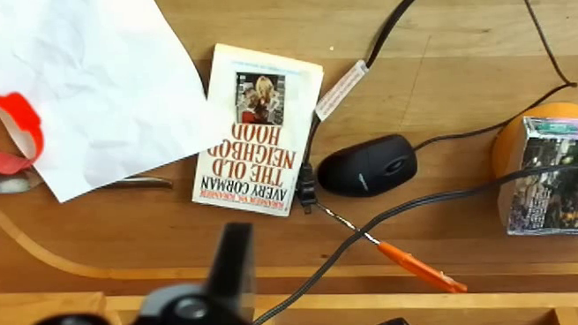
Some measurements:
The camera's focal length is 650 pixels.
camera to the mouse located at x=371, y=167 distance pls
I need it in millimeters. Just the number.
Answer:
663
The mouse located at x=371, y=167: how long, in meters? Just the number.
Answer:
0.106
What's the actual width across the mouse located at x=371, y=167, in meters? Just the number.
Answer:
0.057
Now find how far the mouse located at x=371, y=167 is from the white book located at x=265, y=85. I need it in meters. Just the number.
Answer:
0.137
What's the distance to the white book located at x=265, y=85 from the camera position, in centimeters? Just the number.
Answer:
62.8
